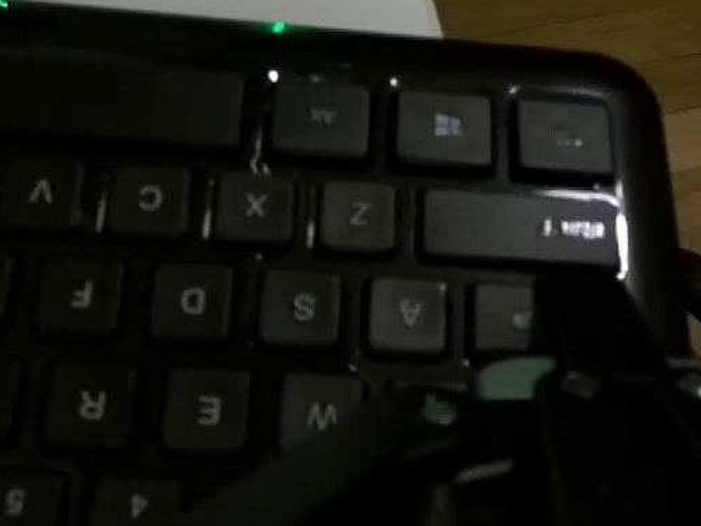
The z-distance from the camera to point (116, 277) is 18 cm.
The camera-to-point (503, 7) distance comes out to 108 cm.
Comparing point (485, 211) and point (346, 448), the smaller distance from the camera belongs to point (346, 448).
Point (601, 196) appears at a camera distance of 19 cm.
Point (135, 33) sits 20 cm from the camera.
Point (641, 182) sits 20 cm from the camera.
